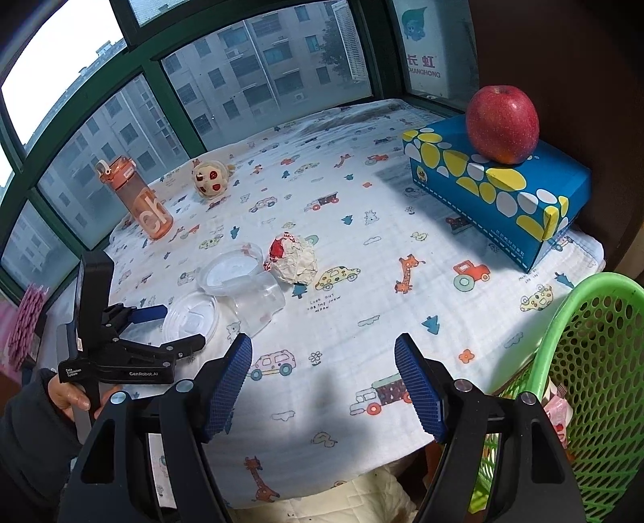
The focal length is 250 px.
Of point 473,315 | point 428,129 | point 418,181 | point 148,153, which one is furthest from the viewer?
point 148,153

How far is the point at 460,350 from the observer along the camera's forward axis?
0.179 m

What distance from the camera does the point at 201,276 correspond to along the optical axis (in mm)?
342

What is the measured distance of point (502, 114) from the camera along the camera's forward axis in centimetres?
14.2

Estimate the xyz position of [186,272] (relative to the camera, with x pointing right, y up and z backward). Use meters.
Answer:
(-0.220, 0.003, -0.364)

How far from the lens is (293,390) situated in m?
0.205

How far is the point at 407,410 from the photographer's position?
165 millimetres

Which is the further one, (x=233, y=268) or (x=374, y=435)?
(x=233, y=268)

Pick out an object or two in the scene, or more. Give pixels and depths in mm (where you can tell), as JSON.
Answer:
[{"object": "red apple", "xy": [503, 124], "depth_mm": 146}, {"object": "green mesh basket", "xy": [595, 362]}, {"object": "blue tissue box", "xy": [495, 188], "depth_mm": 181}]

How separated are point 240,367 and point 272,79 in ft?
2.418

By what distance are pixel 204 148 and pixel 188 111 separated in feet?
0.429

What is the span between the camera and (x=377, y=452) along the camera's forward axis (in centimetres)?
15.0

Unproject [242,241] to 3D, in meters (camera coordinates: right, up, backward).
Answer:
(-0.123, 0.051, -0.368)

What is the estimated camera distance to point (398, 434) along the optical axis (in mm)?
155

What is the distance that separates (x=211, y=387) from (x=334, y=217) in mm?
294

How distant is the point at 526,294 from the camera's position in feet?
0.596

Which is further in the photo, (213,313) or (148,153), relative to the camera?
(148,153)

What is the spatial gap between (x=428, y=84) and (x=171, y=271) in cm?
103.9
